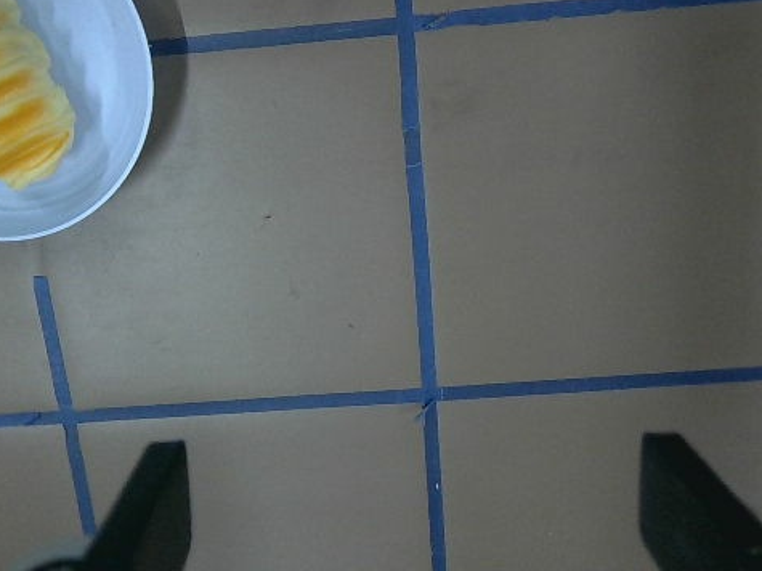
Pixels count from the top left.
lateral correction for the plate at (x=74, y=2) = left
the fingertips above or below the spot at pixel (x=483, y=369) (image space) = below
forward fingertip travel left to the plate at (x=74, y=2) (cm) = 29.6
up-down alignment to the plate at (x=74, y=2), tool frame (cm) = 13.4 up
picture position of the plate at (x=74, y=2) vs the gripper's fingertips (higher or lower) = higher
